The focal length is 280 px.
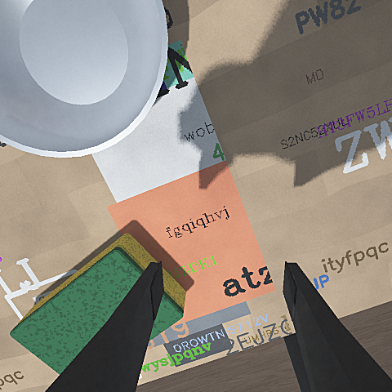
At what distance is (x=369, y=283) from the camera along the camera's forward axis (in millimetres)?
211

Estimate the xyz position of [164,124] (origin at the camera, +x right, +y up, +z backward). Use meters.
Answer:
(-0.020, 0.046, -0.185)

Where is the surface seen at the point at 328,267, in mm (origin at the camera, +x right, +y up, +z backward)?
(101, -54, -209)

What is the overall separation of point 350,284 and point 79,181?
213 millimetres

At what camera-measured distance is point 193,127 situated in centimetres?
18.4

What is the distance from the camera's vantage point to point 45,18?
16.8 cm

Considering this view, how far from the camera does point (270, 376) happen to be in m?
1.415

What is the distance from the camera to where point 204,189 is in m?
0.196

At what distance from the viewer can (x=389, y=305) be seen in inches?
49.97

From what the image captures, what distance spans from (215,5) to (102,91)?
0.084m

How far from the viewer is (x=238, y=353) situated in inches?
54.31

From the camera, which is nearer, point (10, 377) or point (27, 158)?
point (27, 158)

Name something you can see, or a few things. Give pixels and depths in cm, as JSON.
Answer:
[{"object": "sponge", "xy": [93, 304], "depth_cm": 19.2}, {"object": "bowl", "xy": [60, 70], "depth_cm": 17.5}]

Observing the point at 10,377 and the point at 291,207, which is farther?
the point at 10,377

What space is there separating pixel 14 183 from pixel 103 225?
64mm

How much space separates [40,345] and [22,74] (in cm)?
17.6

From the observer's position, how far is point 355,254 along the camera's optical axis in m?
0.205
